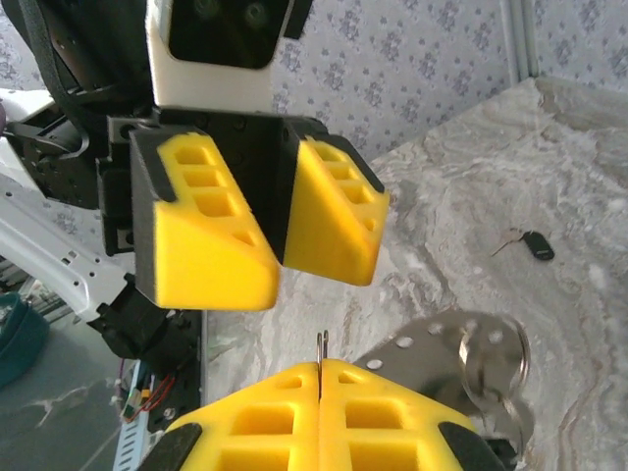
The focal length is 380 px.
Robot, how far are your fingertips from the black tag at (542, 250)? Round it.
It measures 41cm.
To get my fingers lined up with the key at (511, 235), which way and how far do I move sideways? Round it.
24cm to the right, approximately.
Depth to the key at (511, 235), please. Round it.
I'd say 46cm.
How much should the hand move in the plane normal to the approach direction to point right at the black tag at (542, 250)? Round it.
It's 25cm to the right and 12cm down.
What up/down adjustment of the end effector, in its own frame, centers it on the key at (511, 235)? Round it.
You'd move 13cm down.
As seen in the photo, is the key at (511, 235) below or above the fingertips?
In the photo, the key at (511, 235) is above the fingertips.
